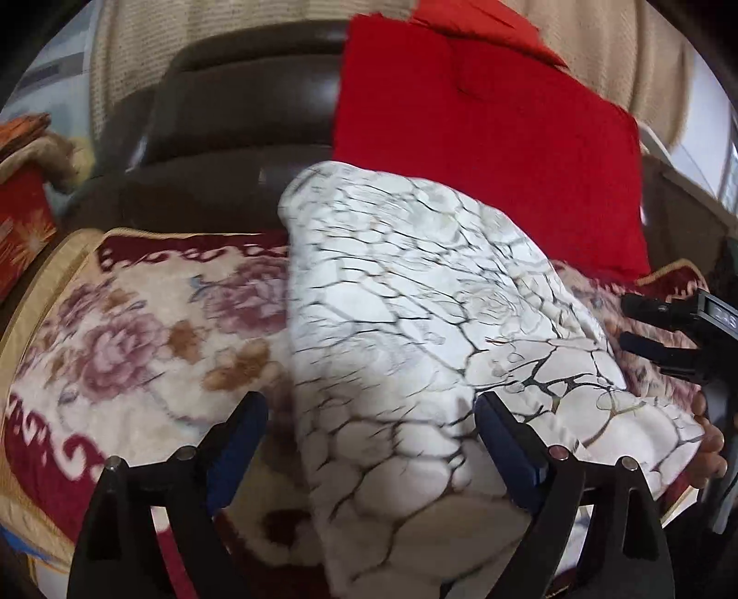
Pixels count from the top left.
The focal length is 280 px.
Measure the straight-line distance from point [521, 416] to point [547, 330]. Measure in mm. approximately 84 mm
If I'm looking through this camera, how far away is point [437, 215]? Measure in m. approximately 0.243 m
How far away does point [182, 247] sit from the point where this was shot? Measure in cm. approximately 37.7 cm
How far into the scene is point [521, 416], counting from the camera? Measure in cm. approximately 11.4 cm
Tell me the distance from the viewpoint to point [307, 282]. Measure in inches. approximately 6.8 in
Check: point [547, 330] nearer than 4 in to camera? no
